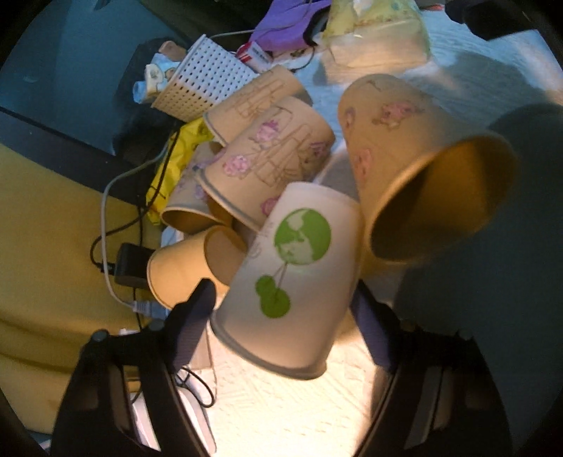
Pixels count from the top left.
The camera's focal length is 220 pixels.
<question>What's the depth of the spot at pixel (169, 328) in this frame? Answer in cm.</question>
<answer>6.8cm</answer>
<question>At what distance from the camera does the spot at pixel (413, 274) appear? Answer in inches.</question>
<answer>3.8in</answer>
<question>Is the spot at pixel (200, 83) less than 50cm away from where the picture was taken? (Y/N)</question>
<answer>Y</answer>
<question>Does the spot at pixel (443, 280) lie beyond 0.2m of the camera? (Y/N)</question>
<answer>N</answer>
